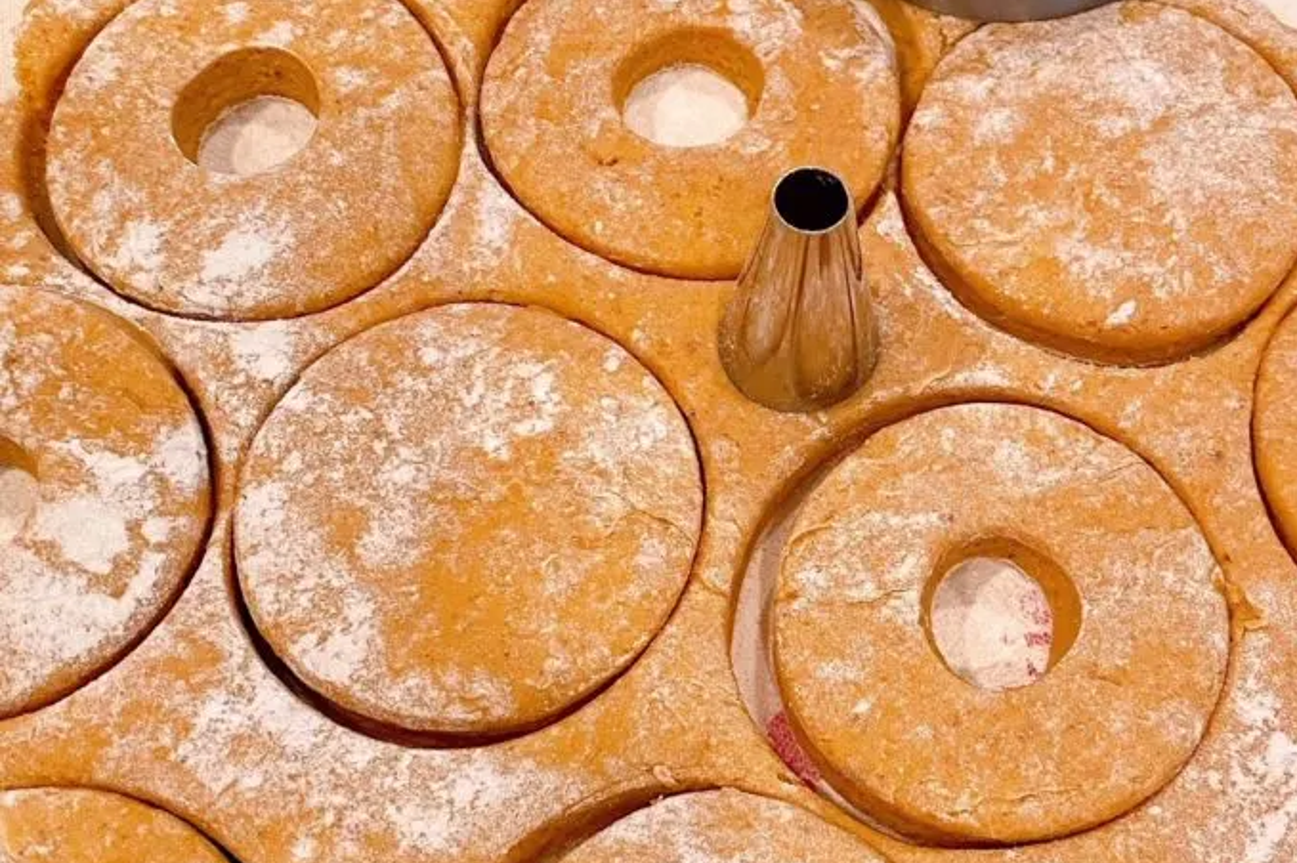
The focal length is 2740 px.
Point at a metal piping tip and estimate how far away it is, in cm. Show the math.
Position in the image: (803, 302)
Edge pixels: (787, 411), (818, 168)
Apparent size = √((818 − 787)² + (411 − 168)²) = 245 px
Real size ≈ 3.9 cm
Depth = focal length × real size / apparent size = 2740 × 3.9 / 245 = 43.6 cm
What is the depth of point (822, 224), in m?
0.43
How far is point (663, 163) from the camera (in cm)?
46.8
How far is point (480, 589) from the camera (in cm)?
42.9
